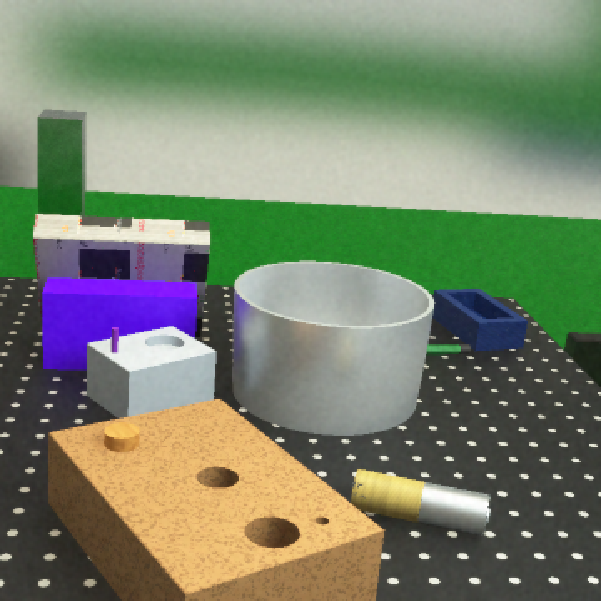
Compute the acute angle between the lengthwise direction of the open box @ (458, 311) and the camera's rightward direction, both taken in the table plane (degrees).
71 degrees.
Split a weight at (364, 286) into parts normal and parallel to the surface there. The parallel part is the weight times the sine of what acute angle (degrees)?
89 degrees.
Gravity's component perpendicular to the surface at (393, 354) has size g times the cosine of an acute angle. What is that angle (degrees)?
88 degrees.
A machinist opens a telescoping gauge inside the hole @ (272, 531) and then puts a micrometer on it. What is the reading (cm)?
2.4 centimetres.
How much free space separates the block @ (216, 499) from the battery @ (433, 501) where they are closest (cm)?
3.5 centimetres.
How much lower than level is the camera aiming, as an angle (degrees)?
19 degrees.
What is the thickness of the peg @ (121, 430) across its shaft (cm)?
1.7 centimetres.
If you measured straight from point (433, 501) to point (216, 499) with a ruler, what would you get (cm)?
12.2 centimetres.
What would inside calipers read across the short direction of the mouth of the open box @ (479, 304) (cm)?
2.8 centimetres.
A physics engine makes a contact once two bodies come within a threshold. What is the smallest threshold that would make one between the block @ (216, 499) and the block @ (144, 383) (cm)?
6.3 centimetres.
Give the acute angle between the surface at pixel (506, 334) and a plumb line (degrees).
0 degrees.
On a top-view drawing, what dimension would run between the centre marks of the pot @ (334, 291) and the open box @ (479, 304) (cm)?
19.1 centimetres.
